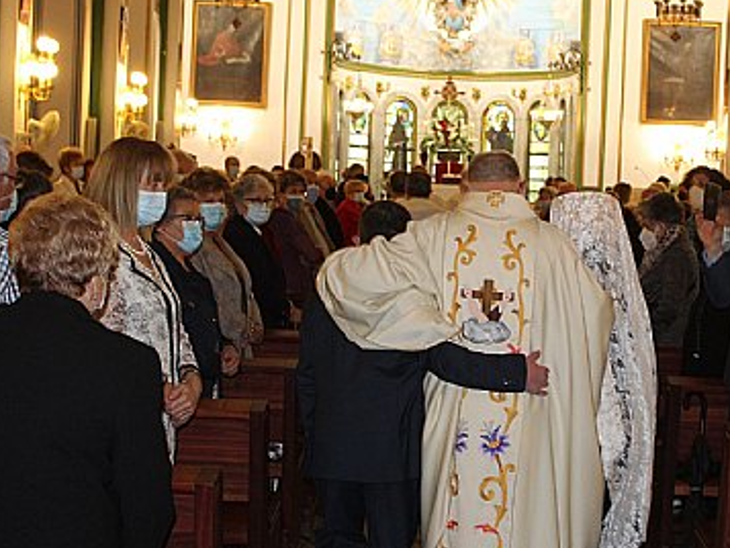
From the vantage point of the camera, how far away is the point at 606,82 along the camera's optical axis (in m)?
31.0

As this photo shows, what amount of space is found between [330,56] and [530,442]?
2642cm

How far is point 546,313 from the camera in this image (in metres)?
5.48

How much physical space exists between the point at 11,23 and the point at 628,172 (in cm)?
1761

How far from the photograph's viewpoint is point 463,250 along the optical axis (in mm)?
5458

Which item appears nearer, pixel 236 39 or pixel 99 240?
pixel 99 240

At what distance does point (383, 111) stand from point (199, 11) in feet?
18.6

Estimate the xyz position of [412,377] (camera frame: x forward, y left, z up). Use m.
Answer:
(5.75, -0.17, -0.37)

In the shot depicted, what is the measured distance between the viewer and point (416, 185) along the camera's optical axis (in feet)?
47.0

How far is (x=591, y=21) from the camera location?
3115 centimetres

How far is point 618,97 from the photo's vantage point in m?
30.8

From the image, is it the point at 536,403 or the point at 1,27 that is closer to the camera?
the point at 536,403

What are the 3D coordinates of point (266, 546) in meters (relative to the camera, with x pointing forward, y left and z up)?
(6.90, 0.41, -1.16)

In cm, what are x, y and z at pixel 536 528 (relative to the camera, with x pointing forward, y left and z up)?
(546, -58, -86)

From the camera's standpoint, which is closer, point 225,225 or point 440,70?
point 225,225

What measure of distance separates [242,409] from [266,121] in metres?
24.6

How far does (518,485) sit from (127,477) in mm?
2030

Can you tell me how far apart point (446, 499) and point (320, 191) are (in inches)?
405

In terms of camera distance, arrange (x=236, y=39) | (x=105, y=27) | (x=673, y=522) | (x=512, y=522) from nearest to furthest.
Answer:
(x=512, y=522), (x=673, y=522), (x=105, y=27), (x=236, y=39)

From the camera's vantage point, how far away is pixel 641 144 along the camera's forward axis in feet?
101

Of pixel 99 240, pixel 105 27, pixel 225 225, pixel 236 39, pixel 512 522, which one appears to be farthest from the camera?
pixel 236 39

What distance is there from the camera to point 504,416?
17.9ft

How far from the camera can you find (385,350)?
5.64 m
